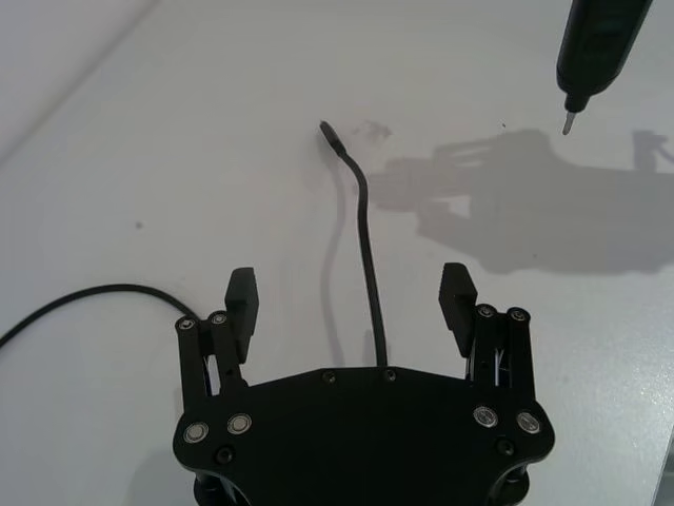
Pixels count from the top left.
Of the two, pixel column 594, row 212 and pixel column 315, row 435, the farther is pixel column 594, row 212.
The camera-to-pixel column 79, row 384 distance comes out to 25.9 centimetres.
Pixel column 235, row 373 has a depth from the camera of 13.1 centimetres.
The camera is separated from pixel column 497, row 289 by 24.9 centimetres.
